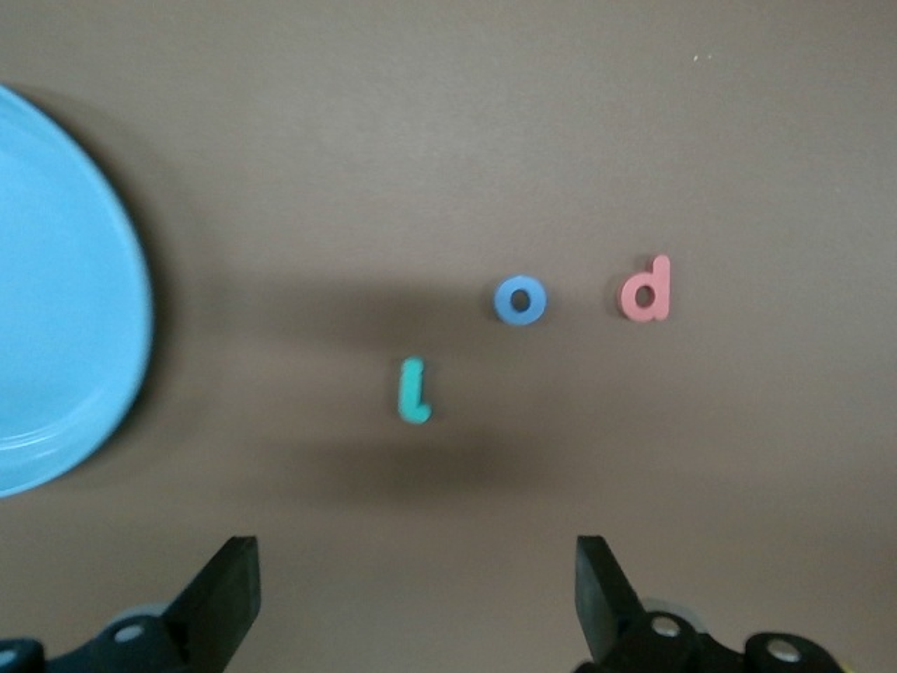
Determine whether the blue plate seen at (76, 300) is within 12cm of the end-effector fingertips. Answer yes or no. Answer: no
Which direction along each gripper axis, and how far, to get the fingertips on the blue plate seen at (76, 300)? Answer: left by 16.8cm, then up by 7.4cm, then forward by 9.7cm
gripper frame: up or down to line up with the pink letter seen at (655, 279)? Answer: up
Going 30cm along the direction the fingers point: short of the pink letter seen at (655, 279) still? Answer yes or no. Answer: no
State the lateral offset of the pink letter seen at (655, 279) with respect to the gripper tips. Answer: right by 11.1cm
